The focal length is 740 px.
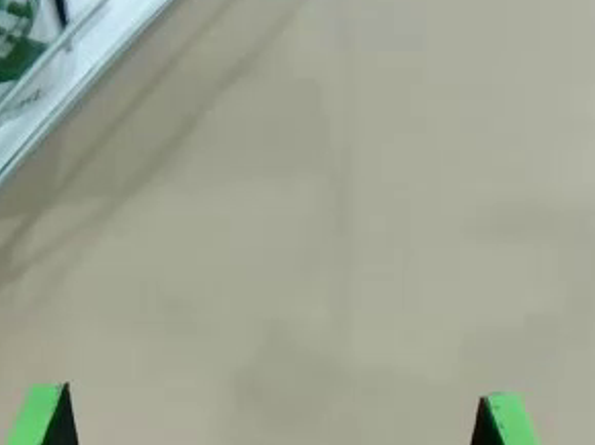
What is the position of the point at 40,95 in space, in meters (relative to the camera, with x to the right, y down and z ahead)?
(-0.091, -0.045, 0.248)

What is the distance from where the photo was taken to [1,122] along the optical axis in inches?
9.50

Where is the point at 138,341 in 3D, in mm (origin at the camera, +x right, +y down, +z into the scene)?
(-57, 43, 258)

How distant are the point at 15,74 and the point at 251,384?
0.14 m

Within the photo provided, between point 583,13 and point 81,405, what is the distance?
270mm

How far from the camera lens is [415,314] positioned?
0.28m

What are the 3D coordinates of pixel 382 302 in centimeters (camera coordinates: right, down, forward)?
(3.2, 3.0, 27.7)

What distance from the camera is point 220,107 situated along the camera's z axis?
0.27 m

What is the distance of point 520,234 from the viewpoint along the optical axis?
29.2 centimetres

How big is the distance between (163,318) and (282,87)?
0.320 feet

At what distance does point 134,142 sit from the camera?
0.27 m

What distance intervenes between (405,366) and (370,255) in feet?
0.15

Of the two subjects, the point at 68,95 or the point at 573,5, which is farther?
the point at 573,5

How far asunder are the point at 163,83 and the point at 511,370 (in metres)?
0.18

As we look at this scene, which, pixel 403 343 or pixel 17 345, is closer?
pixel 17 345

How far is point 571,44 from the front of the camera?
308mm

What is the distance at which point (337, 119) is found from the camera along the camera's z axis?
0.28m

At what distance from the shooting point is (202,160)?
269mm

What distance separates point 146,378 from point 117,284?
35mm

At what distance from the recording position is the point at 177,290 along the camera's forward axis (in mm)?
263

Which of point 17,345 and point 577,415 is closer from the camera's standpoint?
point 17,345

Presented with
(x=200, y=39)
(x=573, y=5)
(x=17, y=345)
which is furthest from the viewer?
(x=573, y=5)

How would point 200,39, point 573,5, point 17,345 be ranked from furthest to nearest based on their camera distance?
point 573,5
point 200,39
point 17,345
